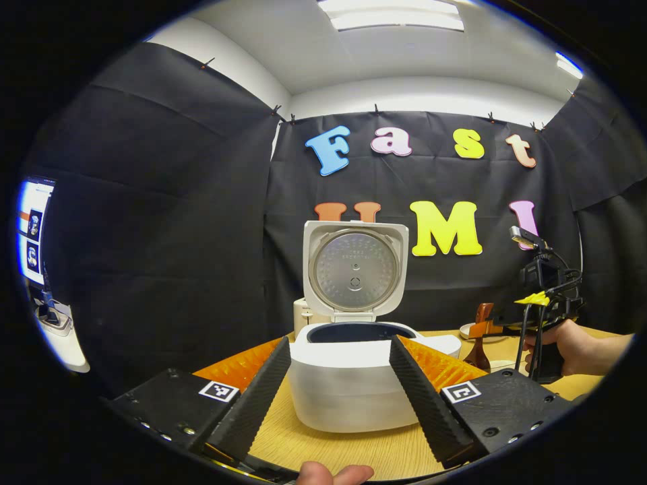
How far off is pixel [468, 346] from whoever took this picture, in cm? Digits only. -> 46
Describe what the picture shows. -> A white rice cooker with its lid open sits on a wooden table between gripper jaws, with colourful letters on a black curtain behind it and a hand holding another gripper at the right.
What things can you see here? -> Rice cooker, table, colourful letters, black curtains, grippers, a hand
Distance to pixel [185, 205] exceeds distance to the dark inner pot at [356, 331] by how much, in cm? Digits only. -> 28
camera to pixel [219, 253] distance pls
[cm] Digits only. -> 82
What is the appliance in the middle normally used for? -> It is normally used for cooking rice.
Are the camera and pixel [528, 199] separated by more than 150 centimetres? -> No
